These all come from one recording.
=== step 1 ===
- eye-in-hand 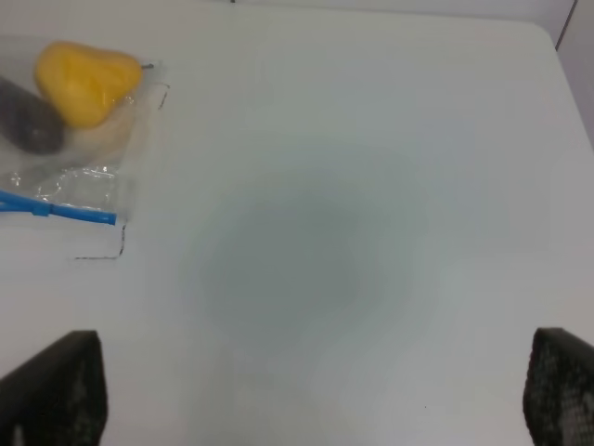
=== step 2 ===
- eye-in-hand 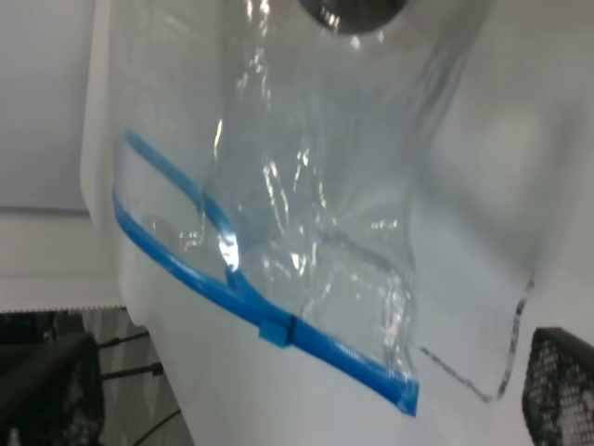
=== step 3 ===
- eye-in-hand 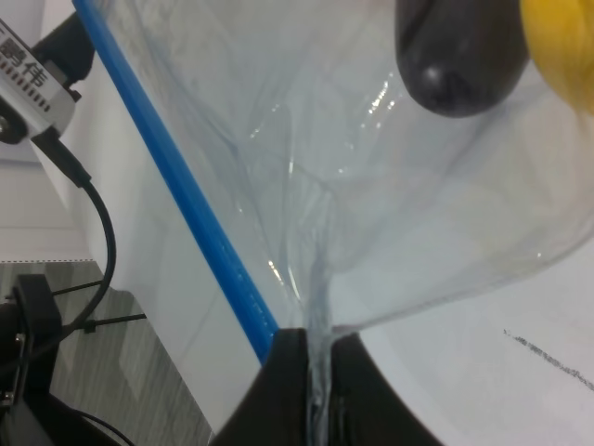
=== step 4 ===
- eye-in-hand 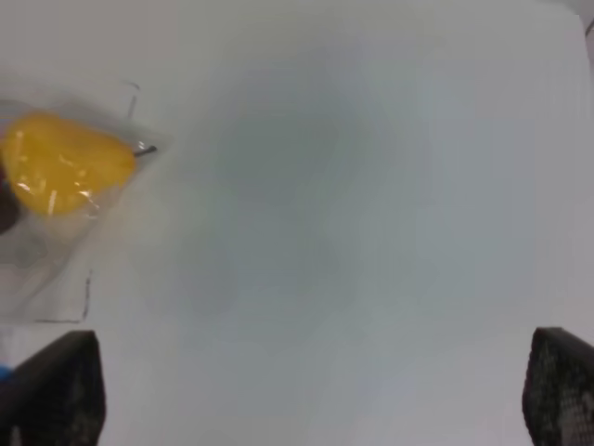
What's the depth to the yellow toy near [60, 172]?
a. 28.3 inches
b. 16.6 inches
b. 16.6 inches
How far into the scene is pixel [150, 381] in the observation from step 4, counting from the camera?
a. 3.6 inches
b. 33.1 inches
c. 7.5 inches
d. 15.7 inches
d. 15.7 inches
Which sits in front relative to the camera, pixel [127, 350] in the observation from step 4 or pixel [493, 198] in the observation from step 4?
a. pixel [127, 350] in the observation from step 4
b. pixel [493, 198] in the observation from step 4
a. pixel [127, 350] in the observation from step 4
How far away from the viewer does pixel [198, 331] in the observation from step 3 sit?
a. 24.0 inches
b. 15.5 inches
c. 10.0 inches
b. 15.5 inches
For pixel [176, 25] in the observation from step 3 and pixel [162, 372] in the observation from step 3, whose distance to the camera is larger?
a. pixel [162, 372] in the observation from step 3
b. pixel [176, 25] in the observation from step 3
a. pixel [162, 372] in the observation from step 3
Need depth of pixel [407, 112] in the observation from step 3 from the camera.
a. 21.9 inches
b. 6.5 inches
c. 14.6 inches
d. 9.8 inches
d. 9.8 inches
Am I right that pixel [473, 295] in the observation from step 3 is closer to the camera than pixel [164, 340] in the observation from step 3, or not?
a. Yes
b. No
a. Yes
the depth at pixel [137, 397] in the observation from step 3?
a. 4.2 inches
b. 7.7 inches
a. 4.2 inches
